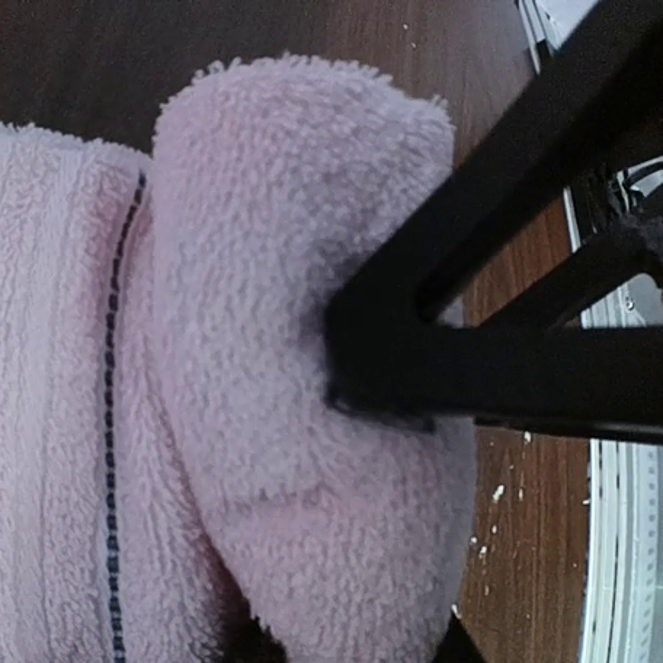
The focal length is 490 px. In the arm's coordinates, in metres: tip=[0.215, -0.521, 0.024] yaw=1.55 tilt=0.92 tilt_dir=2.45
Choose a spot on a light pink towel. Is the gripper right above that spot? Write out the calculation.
Light pink towel: at (58, 553)
Spot straight below the gripper: (305, 601)
Gap right in the picture ≈ -0.056 m
Gap up in the picture ≈ 0.013 m
Picture right, in the arm's axes = (cos(yaw), sin(yaw)) = (cos(1.55), sin(1.55)) = (0.021, 1.000)
Picture up, in the arm's axes = (-sin(yaw), cos(yaw)) = (-1.000, 0.021)
Move = gap right · picture right + gap up · picture up = -0.056 · (0.021, 1.000) + 0.013 · (-1.000, 0.021) = (-0.014, -0.056) m
Goal = tip + move = (0.215, -0.521) + (-0.014, -0.056) = (0.201, -0.577) m
Distance to move = √((-0.014)² + (-0.056)²) = 0.058 m
Lined up (within 0.02 m)? 0.058 ≥ 0.02, so no
